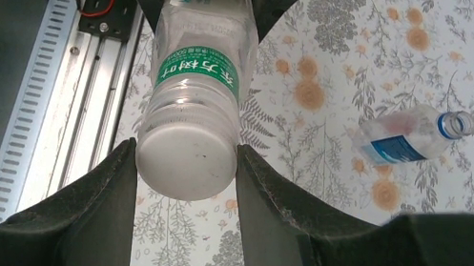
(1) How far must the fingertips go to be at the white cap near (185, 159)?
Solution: About 1.1 centimetres.
